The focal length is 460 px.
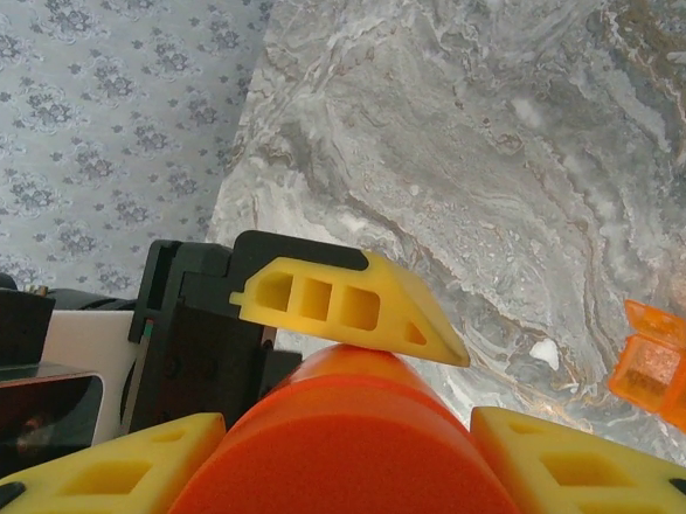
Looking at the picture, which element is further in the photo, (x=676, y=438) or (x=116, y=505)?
(x=676, y=438)

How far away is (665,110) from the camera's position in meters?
0.282

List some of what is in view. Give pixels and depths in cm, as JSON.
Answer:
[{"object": "pill box", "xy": [648, 372], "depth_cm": 25.5}]

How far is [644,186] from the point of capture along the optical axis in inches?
11.26

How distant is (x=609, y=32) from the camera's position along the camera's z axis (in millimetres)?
310

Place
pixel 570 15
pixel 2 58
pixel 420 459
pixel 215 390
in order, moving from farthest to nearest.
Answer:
pixel 2 58
pixel 570 15
pixel 215 390
pixel 420 459

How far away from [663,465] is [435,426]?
3.5 centimetres

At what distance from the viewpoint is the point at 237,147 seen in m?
0.665

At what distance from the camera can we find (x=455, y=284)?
378mm

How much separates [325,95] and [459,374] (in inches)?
13.57

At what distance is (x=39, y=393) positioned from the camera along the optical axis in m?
0.095

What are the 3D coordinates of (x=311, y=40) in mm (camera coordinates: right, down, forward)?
(-39, -267, 558)

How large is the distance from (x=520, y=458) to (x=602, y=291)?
0.270 metres

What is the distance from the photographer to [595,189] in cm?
30.7

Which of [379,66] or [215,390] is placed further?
[379,66]

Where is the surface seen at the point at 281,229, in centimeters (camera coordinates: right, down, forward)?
(-7.6, -3.4, 56.3)

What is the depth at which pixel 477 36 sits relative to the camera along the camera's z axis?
0.386 metres

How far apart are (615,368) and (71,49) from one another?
669mm
